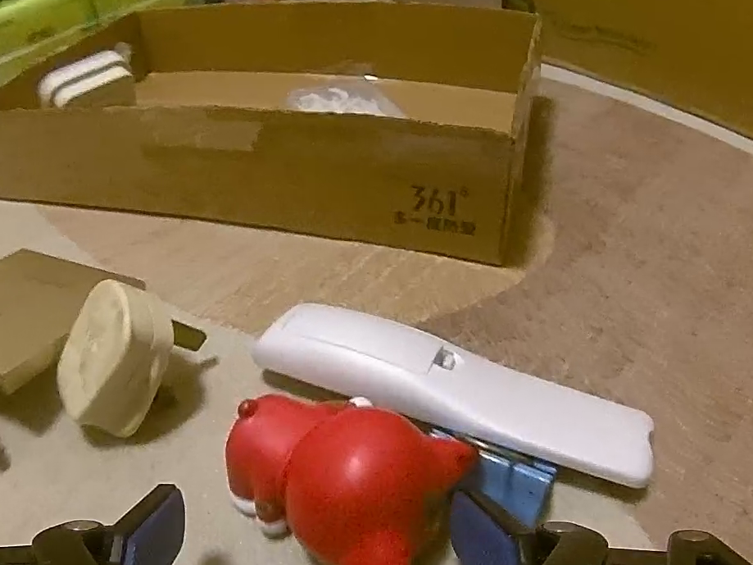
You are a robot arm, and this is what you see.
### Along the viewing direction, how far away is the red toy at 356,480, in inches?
Roughly 6.0 inches.

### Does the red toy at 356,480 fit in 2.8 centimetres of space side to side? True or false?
False.

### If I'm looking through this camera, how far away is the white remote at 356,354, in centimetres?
Roughly 20.9 centimetres.

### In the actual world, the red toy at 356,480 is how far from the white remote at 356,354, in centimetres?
Roughly 6.5 centimetres.

